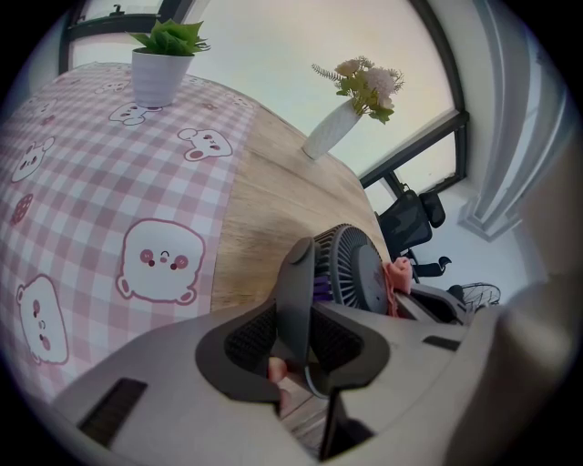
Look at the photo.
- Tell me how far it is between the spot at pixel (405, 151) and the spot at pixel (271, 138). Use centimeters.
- 118.0 centimeters.
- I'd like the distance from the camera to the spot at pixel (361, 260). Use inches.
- 5.3 inches.
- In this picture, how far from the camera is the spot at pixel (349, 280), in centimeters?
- 12.4 centimeters.
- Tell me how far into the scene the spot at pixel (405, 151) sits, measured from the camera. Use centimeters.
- 81.0 centimeters.
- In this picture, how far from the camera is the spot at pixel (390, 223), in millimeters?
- 1051 millimeters.
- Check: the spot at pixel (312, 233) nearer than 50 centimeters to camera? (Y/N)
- Y.
